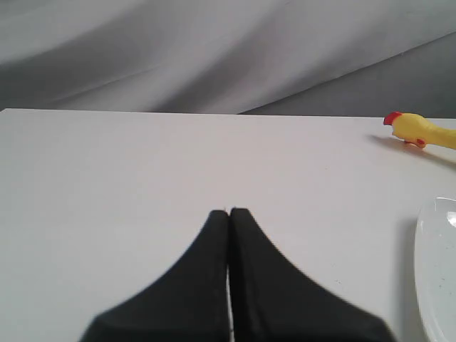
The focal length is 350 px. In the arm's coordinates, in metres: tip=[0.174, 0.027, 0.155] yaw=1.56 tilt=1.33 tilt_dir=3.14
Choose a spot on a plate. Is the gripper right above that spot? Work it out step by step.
Plate: at (436, 226)
Spot straight below the gripper: below the picture
Offset right in the picture ≈ 0.221 m
Offset up in the picture ≈ 0.189 m
Picture right, in the arm's axes = (cos(yaw), sin(yaw)) = (cos(1.56), sin(1.56)) = (0.011, 1.000)
Picture up, in the arm's axes = (-sin(yaw), cos(yaw)) = (-1.000, 0.011)
Move = offset right · picture right + offset up · picture up = 0.221 · (0.011, 1.000) + 0.189 · (-1.000, 0.011) = (-0.187, 0.223) m
Goal = tip + move = (0.174, 0.027) + (-0.187, 0.223) = (-0.013, 0.250) m
Distance to move = √((-0.187)² + 0.223²) = 0.291 m
Lined up (within 0.02 m)? 0.291 ≥ 0.02, so no
